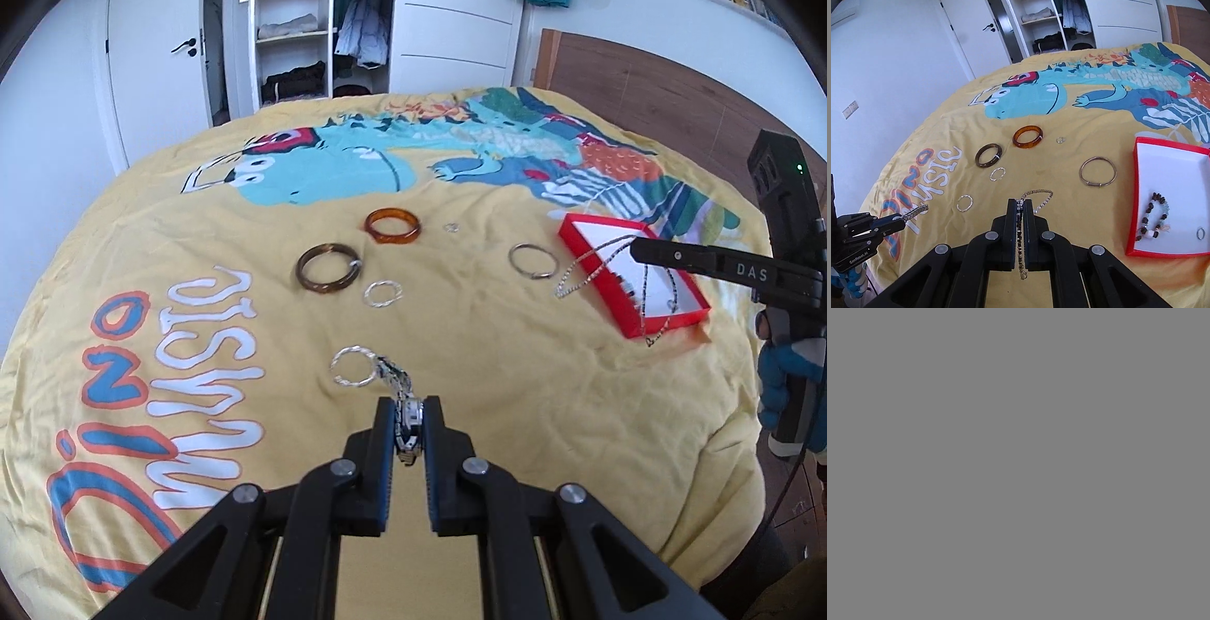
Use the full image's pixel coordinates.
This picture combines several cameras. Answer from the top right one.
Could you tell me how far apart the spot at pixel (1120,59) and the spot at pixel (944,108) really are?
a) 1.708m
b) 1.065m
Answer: b
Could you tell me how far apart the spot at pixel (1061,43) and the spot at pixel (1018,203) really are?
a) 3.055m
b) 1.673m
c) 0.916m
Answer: b
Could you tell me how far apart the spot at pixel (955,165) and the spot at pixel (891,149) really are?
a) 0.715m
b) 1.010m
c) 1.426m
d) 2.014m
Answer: c
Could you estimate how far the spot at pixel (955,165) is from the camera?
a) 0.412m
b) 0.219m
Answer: a
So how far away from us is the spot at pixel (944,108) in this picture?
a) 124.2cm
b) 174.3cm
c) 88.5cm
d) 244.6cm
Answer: c
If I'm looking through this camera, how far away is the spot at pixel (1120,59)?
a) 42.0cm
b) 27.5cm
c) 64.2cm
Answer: c
